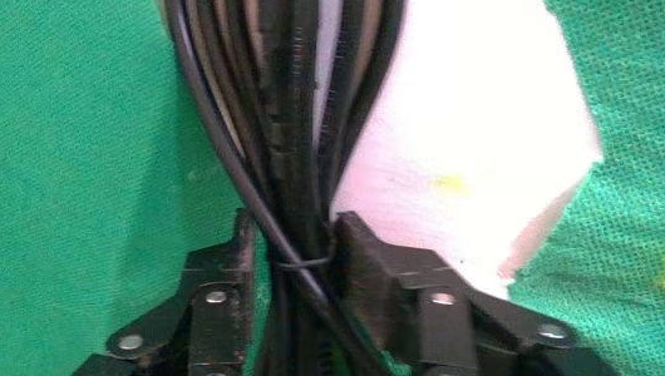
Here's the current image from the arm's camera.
From this vantage point, how far off is the point at x=3, y=117? Tell me briefly.
About 17.0 centimeters from the camera.
Tell me how far into the scene the point at x=280, y=84 sits, measured from the camera. Tell me briefly.
Close to 13.3 centimeters.
Please report the distance between the lens and the point at x=597, y=231. Answer in a sentence.
The camera is 14.9 centimeters from the point at x=597, y=231.
Going by depth from the camera, is the point at x=643, y=203 the nearer one relative to the point at x=72, y=156?
yes
